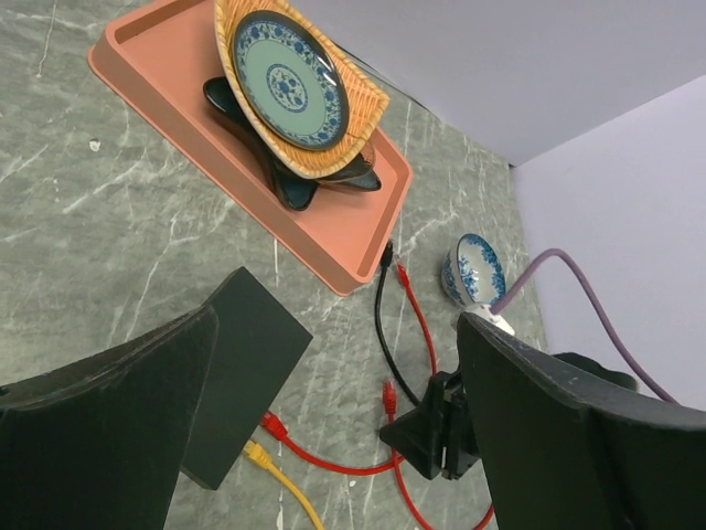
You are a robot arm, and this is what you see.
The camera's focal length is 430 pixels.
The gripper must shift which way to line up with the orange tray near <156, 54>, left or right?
left
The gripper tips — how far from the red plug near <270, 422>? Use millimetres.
271
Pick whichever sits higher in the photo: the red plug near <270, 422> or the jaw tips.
the jaw tips
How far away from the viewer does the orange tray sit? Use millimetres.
414
